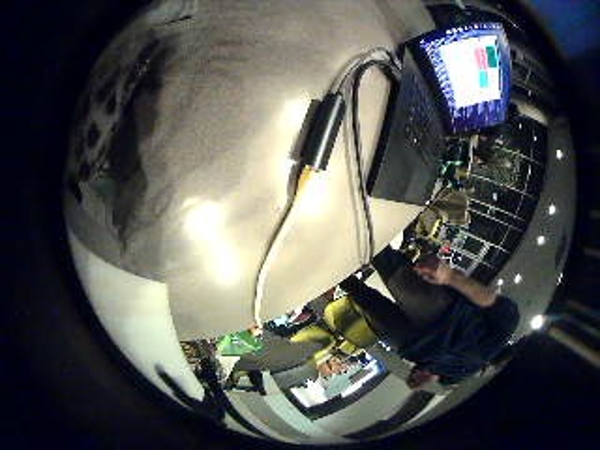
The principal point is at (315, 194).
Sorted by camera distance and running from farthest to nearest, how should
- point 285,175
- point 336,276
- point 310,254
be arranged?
point 336,276, point 310,254, point 285,175

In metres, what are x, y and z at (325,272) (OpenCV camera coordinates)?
(0.010, 0.121, 0.185)

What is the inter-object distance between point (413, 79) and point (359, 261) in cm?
32.6

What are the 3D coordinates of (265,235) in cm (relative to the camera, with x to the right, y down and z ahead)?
(-4.8, 4.2, 11.8)

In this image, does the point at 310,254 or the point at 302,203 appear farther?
the point at 310,254

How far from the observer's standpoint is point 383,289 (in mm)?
1615

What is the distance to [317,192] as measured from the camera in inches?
5.42

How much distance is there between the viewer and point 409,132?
0.181 m

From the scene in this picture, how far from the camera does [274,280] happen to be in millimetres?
138

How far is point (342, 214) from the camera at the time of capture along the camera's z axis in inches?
6.59

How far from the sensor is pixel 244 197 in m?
0.100

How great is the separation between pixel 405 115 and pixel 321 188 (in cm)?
16.1

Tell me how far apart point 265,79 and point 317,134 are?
0.058m

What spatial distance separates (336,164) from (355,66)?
3.92 inches

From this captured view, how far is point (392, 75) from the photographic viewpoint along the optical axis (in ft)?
0.453

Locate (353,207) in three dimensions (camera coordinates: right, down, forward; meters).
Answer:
(0.044, 0.023, 0.175)

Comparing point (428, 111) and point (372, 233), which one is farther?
point (428, 111)

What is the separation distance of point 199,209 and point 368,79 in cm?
20.9

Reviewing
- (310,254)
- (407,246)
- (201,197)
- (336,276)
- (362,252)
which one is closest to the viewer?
(201,197)

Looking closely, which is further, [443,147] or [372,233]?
[443,147]

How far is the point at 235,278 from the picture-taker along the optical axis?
110 mm

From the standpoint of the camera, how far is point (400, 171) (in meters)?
0.192

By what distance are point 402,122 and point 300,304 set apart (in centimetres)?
30.7
